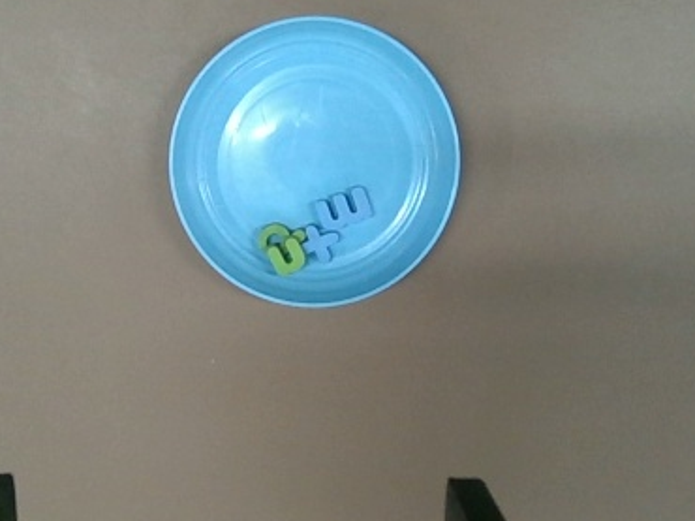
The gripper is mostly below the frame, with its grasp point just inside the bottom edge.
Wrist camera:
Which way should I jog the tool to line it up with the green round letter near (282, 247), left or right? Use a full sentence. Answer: To line up with the green round letter near (282, 247), the gripper must shift right.
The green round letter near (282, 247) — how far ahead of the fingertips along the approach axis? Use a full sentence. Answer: In the gripper's forward direction, the gap from the tips to the green round letter near (282, 247) measures 0.366 m.
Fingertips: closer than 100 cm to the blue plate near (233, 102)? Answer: yes
